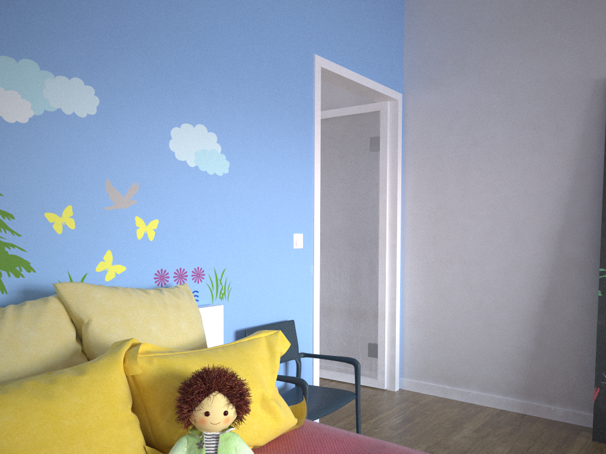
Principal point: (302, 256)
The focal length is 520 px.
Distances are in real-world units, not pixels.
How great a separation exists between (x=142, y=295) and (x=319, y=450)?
768mm

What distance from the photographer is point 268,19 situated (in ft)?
8.60

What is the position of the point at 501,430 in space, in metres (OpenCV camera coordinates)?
(1.14, 1.01, 3.01)

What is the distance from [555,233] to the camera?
10.4ft

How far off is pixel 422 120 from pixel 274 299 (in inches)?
71.3

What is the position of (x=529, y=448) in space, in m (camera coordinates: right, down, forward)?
(1.19, 1.02, 2.76)

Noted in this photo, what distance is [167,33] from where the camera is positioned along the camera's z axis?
2.15 m

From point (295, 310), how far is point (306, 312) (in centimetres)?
10

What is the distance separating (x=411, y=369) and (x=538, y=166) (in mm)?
1621

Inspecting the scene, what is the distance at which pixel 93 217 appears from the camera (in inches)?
75.4

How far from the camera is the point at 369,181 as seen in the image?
3.82 metres

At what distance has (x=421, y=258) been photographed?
3.71m

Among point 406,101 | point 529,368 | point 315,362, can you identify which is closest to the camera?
point 315,362

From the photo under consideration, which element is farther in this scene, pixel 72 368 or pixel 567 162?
pixel 567 162

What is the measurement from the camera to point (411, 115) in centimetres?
373

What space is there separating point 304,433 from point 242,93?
1.59 metres

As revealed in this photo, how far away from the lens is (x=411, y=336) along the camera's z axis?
378 cm

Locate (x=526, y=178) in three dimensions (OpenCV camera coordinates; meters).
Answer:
(1.39, -0.48, 3.26)

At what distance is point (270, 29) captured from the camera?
2.64 metres

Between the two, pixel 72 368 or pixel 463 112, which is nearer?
pixel 72 368

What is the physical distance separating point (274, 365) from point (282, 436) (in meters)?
0.23

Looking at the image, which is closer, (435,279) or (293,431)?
(293,431)

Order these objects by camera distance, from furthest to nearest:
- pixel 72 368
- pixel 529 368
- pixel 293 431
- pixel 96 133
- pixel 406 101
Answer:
pixel 406 101
pixel 529 368
pixel 96 133
pixel 293 431
pixel 72 368
